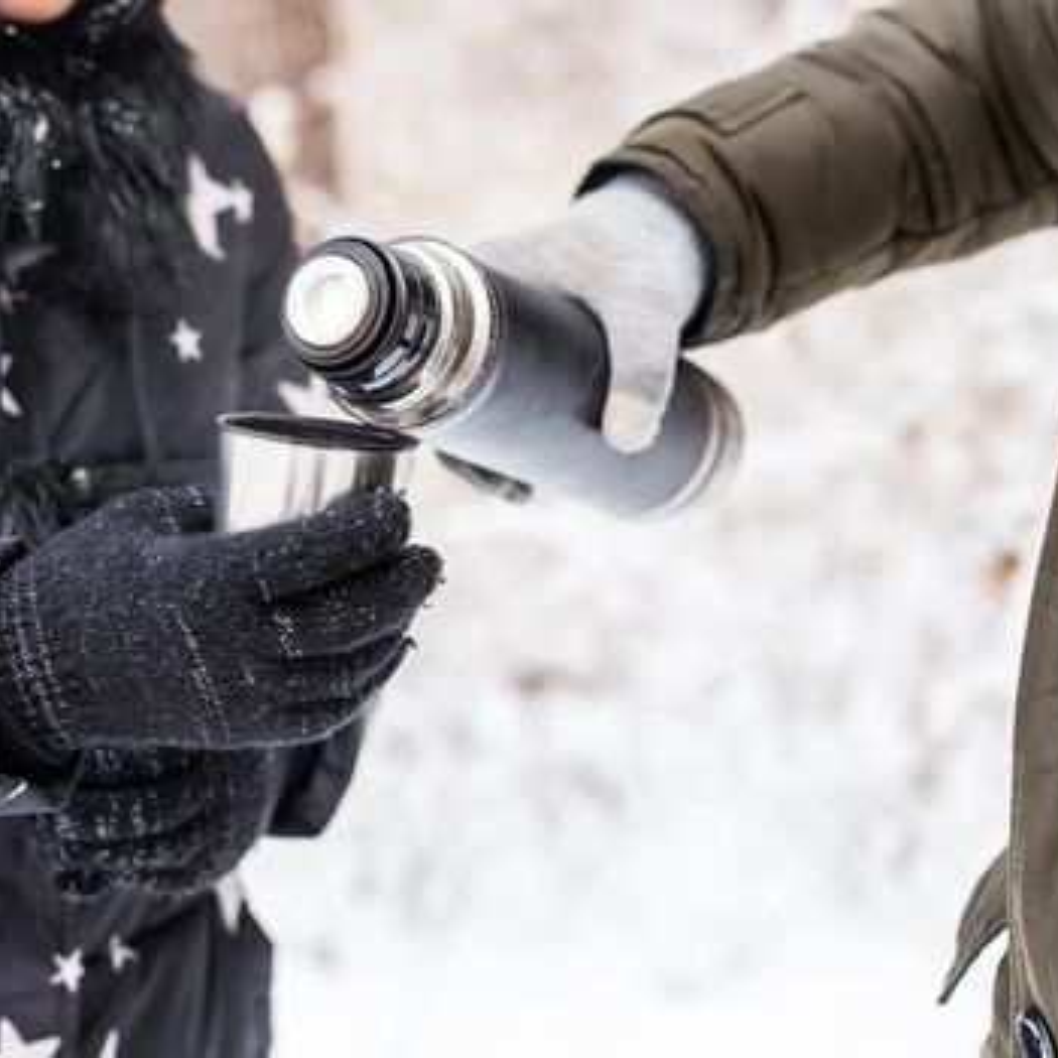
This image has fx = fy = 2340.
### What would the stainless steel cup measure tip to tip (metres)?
0.070 m

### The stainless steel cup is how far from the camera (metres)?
0.833 m

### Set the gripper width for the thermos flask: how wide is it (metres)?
0.071 m

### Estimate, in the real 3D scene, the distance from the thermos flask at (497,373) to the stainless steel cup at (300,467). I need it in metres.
0.098 m

